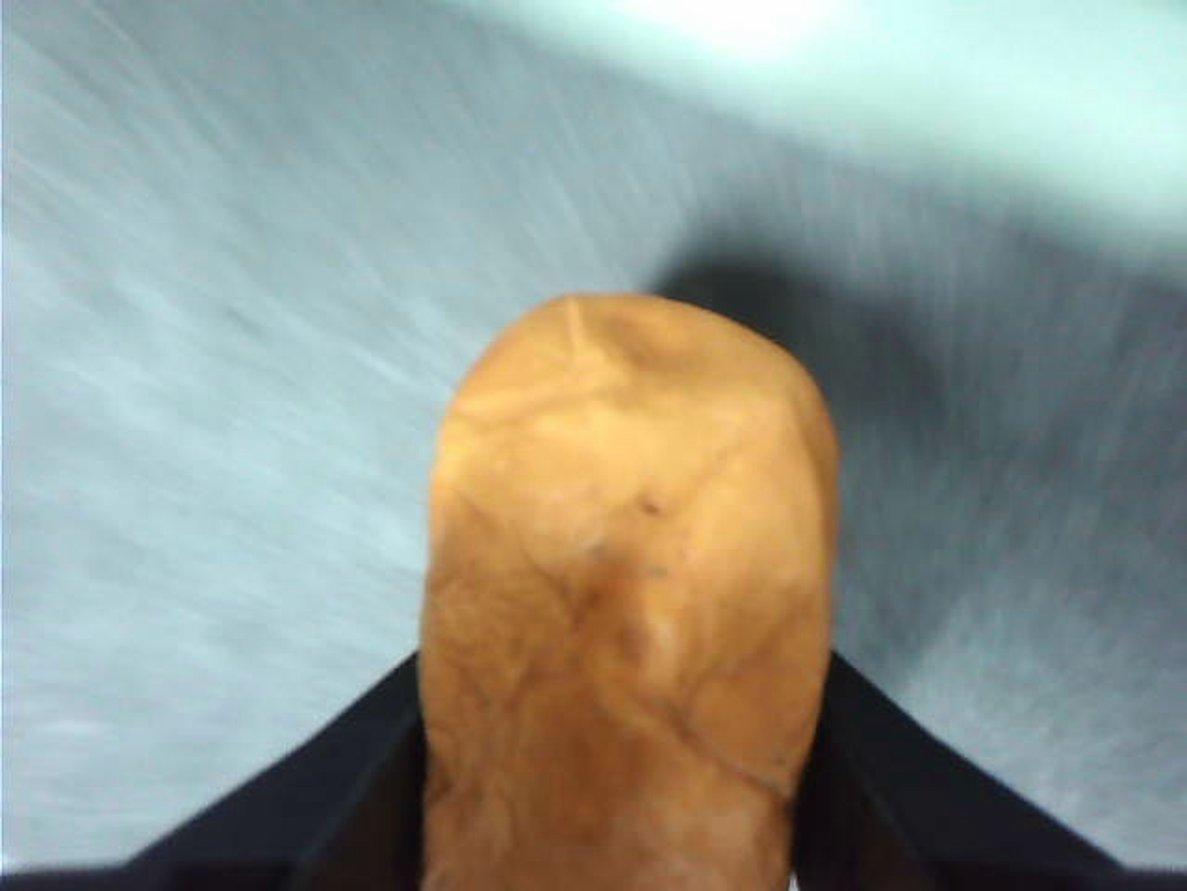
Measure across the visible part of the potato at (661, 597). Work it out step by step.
Physical span ≈ 4.3 cm
Edges: (425, 587), (830, 605)
Span in the image = √((830 - 425)² + (605 - 587)²) = 405 px
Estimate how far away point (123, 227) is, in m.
0.185
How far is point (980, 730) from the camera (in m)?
0.151
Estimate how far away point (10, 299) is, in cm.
19.3
